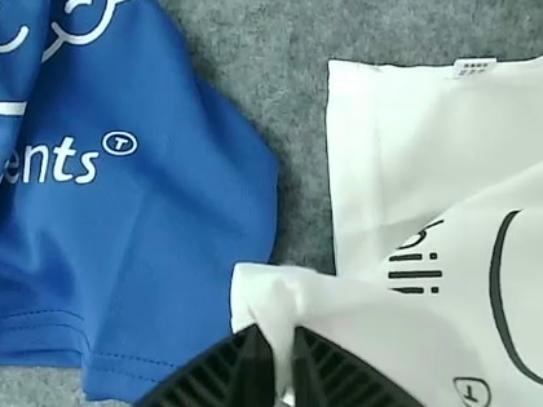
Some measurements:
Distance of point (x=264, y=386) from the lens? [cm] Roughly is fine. 12
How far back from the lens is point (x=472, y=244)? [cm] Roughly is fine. 19
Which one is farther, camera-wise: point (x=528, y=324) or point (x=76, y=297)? point (x=76, y=297)
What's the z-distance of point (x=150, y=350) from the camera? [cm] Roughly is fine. 20
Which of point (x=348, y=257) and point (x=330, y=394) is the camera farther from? point (x=348, y=257)
